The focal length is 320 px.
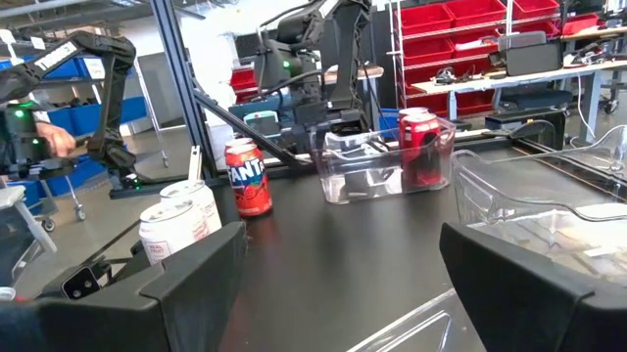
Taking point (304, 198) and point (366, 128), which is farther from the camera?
point (366, 128)

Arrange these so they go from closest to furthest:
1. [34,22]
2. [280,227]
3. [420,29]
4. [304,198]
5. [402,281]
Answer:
[402,281] → [280,227] → [304,198] → [420,29] → [34,22]

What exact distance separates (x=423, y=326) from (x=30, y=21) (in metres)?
5.33

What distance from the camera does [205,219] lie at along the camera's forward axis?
1.173 ft

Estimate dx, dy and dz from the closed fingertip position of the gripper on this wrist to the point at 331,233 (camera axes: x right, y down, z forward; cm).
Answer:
(1.4, 6.4, 36.9)

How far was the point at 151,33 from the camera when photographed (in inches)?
152.72

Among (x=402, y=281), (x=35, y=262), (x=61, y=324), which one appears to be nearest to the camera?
(x=61, y=324)

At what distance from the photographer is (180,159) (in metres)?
3.47

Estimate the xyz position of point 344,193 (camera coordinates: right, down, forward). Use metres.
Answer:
(0.052, 0.027, 0.580)

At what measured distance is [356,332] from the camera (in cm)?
29.5

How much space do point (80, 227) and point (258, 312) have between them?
3224mm

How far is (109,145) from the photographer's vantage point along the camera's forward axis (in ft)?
2.55

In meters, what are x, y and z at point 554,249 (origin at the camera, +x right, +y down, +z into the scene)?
(0.271, 0.081, 0.356)

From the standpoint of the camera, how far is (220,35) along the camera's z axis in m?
3.47

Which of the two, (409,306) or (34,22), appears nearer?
(409,306)

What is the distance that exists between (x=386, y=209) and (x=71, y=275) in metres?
0.45

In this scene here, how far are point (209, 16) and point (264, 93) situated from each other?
356.0cm

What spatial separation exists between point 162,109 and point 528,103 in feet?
12.69

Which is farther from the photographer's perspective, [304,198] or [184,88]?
[184,88]

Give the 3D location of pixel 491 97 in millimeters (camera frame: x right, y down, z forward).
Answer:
(1682, -778, 3022)

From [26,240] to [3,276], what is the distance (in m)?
0.25

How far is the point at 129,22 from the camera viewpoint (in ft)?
12.62

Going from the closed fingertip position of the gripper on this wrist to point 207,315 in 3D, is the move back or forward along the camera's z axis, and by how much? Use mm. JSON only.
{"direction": "back", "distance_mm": 33}

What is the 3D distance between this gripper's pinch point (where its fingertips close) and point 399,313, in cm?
24.1

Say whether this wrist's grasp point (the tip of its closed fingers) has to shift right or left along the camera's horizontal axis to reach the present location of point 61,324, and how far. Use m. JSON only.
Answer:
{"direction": "left", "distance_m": 0.041}

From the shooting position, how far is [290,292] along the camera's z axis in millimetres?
364

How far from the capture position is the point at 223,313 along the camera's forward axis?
87mm
